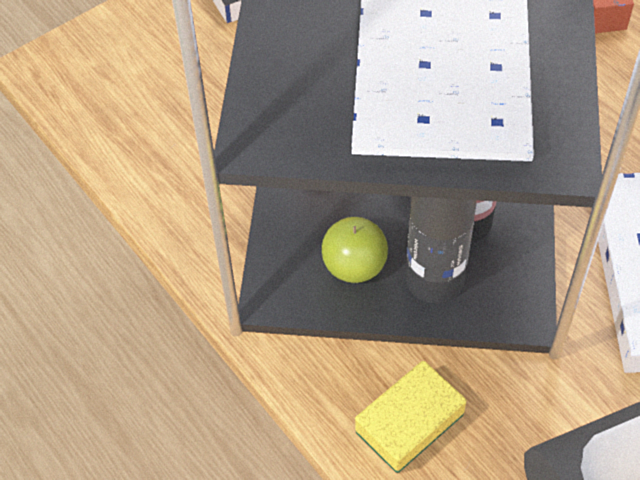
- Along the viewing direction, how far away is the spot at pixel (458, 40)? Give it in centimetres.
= 101.9
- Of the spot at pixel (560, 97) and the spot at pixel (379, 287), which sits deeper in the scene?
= spot at pixel (379, 287)
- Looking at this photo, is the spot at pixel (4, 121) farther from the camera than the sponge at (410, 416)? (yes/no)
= Yes.
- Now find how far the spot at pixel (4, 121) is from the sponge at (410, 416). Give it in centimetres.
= 133.7
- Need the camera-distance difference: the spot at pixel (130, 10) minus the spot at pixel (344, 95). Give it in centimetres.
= 43.2
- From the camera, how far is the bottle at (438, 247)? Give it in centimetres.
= 108.9
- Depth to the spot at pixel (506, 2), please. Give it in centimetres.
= 104.3
